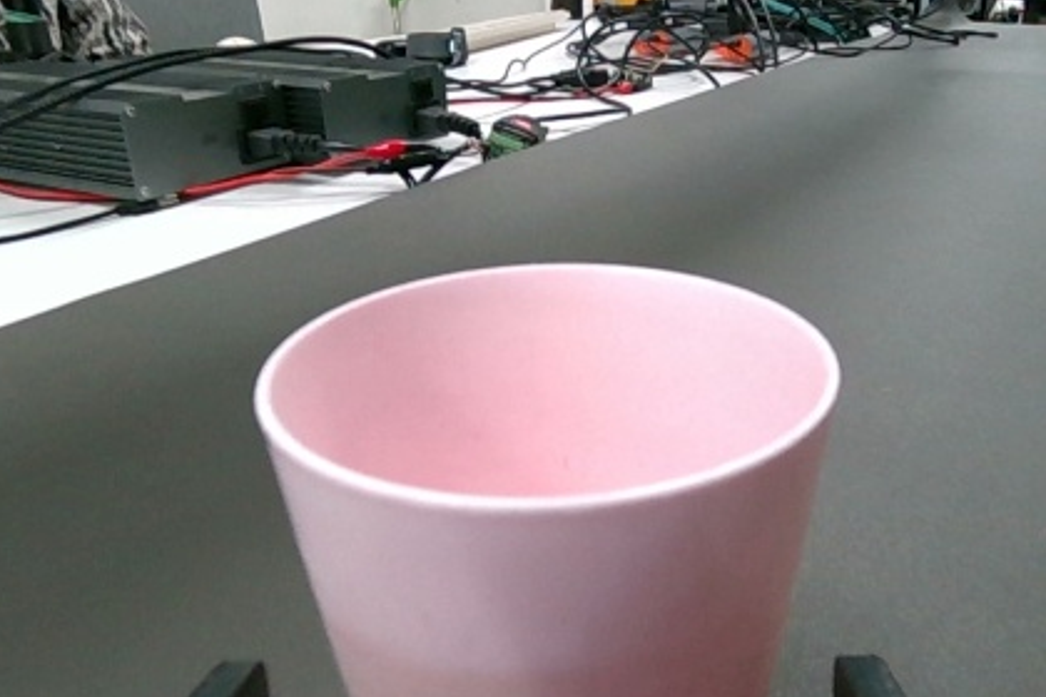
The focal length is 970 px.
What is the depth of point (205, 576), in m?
0.220
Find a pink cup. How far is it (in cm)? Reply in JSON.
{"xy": [546, 466], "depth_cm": 16.5}
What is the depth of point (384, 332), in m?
0.146
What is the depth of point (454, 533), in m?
0.097
